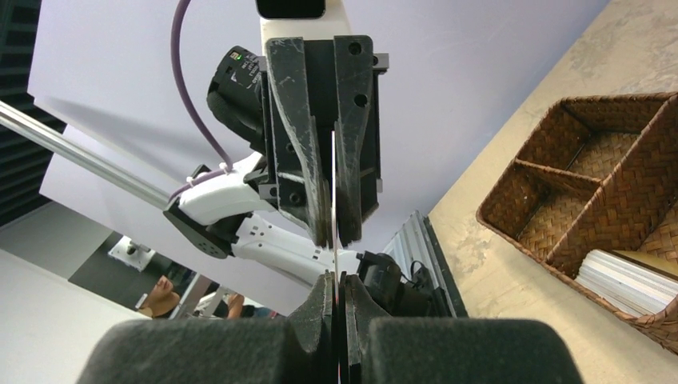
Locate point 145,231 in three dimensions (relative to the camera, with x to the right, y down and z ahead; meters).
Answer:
(-0.615, 0.109, 1.060)

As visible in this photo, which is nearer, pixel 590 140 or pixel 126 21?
pixel 590 140

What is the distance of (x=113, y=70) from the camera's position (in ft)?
2.417

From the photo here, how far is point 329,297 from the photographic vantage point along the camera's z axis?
0.109m

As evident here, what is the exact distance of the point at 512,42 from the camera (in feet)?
2.137

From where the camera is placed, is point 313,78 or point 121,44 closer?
point 313,78

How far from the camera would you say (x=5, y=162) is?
2.492 metres

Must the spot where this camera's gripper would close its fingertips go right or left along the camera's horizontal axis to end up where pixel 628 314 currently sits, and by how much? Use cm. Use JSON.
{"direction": "right", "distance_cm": 20.4}

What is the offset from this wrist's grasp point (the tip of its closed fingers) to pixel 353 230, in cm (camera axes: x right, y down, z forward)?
(0.6, -2.1, 0.4)

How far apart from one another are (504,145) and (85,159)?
0.885 metres

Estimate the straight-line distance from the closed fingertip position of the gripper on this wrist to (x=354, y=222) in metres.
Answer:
0.026

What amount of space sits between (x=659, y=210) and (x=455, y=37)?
0.463 metres

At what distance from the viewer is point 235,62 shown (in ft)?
0.916

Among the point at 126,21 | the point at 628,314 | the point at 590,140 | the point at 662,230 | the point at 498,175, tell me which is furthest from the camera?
the point at 126,21

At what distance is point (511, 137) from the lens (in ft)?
2.130

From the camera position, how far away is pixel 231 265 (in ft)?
3.322

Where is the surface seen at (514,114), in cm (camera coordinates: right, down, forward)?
(33.5, -16.2, 68.1)

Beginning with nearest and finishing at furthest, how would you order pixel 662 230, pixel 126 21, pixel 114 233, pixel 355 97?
pixel 355 97 → pixel 662 230 → pixel 126 21 → pixel 114 233

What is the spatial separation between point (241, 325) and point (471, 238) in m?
0.609

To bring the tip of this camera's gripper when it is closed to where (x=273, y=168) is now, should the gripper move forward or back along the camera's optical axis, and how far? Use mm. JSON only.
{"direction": "forward", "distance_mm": 81}

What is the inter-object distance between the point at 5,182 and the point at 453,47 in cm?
334.4

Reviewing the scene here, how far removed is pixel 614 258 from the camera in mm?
302

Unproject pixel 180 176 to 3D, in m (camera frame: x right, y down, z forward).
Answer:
(-0.404, -0.048, 0.848)

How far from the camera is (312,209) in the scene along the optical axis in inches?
6.04

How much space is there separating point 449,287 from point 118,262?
43.63 inches

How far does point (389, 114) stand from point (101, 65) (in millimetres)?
625
